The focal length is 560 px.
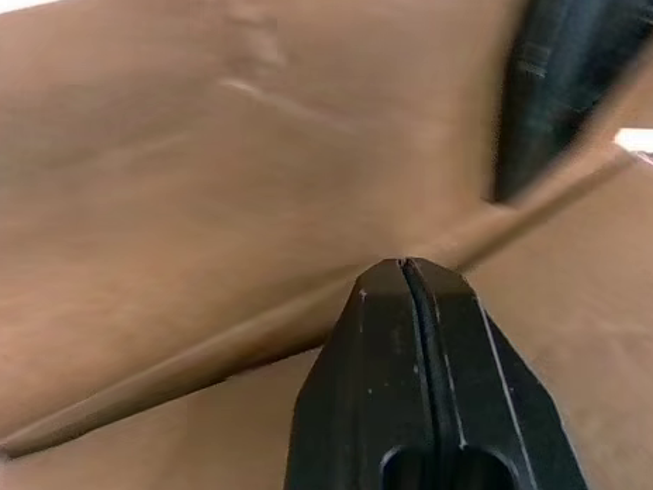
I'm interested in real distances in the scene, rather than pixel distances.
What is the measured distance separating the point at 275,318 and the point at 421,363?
38 mm

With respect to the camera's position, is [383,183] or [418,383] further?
[383,183]

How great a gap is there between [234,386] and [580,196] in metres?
0.08

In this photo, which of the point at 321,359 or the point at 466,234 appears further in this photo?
the point at 466,234

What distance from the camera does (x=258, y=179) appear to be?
0.07 metres

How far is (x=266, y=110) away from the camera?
0.223ft

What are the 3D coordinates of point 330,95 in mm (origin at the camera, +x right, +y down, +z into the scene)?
(1, -19, 71)

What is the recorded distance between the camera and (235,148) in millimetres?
69

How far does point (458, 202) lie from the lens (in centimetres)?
10.1

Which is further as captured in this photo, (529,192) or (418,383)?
(529,192)

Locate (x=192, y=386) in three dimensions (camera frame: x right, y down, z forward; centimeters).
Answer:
(-2.3, 2.4, 9.6)

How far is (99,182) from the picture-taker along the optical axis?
0.217 ft

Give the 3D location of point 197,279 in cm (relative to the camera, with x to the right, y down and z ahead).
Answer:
(-1.9, 0.5, 8.4)

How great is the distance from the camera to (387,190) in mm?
89

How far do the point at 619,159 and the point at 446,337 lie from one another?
0.249 ft

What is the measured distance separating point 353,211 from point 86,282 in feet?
0.13

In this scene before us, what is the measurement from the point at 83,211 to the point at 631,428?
0.264ft

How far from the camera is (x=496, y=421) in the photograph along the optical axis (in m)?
0.06

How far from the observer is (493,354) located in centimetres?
6.7

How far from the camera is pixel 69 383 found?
0.286 ft
